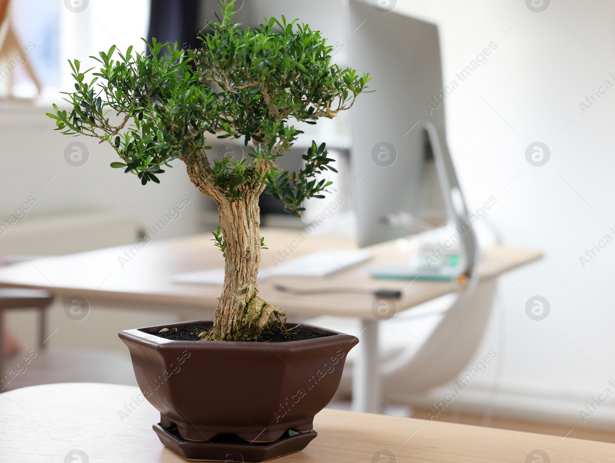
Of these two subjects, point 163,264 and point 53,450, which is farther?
point 163,264

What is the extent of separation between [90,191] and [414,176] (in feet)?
6.76

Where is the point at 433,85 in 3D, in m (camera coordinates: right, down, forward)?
(0.35, -0.40, 1.72)

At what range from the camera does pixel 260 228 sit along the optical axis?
366 cm

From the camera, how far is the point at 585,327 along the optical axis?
3.06 meters

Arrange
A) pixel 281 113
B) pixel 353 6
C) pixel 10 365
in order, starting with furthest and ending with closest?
1. pixel 10 365
2. pixel 353 6
3. pixel 281 113

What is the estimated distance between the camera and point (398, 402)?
10.5 feet

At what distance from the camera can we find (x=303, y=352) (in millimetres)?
654

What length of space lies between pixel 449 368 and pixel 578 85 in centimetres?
150

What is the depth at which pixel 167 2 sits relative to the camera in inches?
144

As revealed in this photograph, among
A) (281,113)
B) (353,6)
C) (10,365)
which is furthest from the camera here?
(10,365)

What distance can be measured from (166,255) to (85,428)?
1.54 meters

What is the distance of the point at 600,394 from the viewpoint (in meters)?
3.04

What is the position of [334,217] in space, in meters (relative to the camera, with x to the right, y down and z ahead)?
(0.16, -0.08, 3.70)

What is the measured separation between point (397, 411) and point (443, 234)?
92cm

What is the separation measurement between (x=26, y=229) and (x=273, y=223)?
5.24 ft

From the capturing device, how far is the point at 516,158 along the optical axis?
3.16 m

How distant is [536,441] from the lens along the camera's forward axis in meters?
0.77

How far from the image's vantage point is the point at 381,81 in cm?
153

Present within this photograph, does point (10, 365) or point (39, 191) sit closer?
point (10, 365)

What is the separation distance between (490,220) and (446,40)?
979 mm

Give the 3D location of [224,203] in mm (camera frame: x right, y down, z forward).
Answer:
(-94, -32, 717)

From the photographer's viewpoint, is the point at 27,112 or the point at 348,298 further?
the point at 27,112
